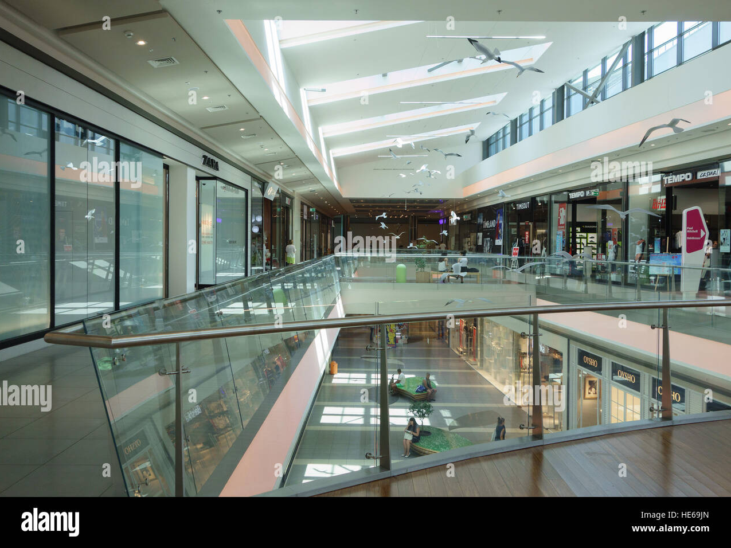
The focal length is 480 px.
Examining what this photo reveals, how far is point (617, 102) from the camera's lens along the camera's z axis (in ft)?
44.1

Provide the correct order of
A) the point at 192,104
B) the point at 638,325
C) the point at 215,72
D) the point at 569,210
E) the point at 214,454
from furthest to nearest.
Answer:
the point at 569,210 > the point at 192,104 > the point at 215,72 > the point at 638,325 > the point at 214,454

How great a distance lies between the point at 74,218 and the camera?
21.8 feet

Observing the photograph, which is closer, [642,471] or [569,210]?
[642,471]

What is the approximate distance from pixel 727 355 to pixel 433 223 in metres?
43.1

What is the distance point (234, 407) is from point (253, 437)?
225mm

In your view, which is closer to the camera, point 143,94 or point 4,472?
point 4,472

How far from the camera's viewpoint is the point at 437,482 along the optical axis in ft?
7.42

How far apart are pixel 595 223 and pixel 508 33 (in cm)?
842

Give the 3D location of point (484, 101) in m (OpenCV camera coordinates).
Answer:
(4.97, -7.25, 19.99)

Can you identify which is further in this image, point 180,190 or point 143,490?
point 180,190

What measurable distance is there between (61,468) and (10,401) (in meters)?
1.74

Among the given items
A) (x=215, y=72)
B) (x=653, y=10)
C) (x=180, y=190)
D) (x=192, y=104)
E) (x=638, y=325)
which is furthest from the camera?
(x=180, y=190)

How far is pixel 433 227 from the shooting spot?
157ft

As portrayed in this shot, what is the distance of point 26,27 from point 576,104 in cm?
1676

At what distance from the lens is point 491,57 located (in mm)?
7271

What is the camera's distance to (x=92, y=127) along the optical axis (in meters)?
6.95

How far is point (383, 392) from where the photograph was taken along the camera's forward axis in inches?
96.3

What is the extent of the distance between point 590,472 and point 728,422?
1.47 m

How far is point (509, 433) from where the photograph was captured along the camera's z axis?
2.73 metres

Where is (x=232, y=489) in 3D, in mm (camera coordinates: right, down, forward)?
(-679, 1101, 2431)

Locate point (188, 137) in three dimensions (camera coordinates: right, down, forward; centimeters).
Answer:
(-381, -294, 1025)

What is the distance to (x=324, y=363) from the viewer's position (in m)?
2.83
